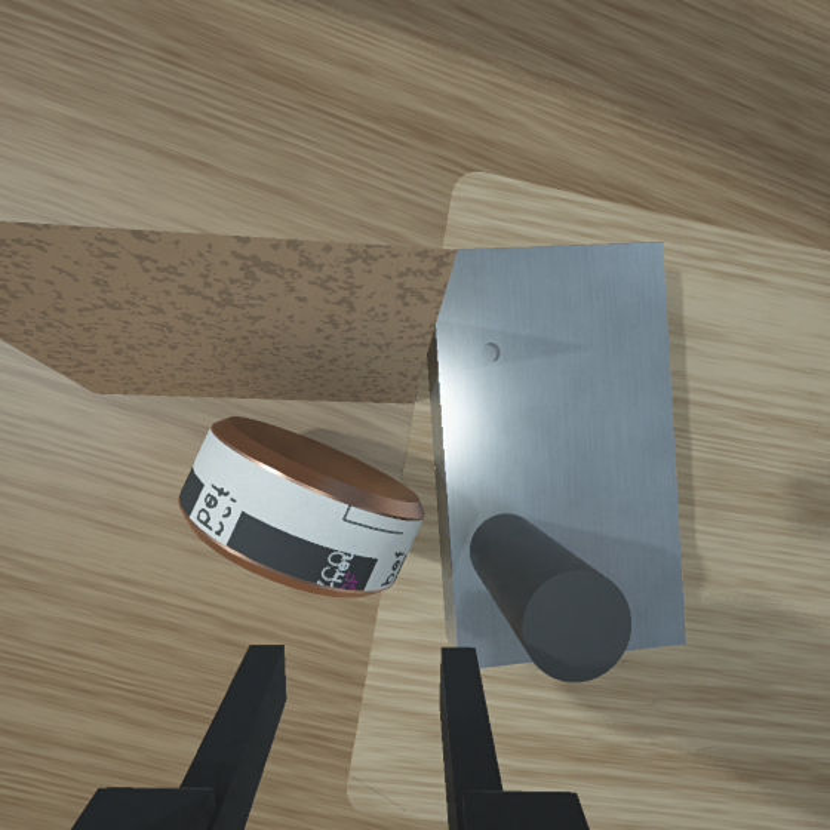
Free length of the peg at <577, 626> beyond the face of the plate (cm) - 7 cm
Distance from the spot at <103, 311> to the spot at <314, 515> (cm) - 9 cm
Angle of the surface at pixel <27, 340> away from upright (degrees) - 17 deg
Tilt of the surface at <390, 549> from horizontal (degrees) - 50 deg
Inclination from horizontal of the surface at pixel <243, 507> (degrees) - 21 deg
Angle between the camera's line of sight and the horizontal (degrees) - 85 deg
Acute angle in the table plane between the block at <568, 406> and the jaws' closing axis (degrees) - 85 deg
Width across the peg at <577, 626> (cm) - 3 cm
